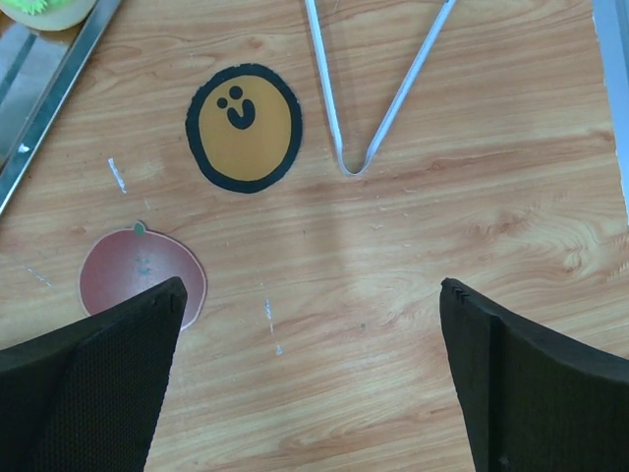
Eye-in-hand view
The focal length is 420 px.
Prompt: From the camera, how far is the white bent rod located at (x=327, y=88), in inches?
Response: Roughly 11.6 in.

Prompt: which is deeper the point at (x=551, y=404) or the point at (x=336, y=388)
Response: The point at (x=336, y=388).

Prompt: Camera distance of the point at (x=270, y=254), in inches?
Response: Roughly 12.2 in.

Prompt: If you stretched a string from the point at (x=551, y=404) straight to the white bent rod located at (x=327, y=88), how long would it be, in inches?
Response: Roughly 10.2 in.

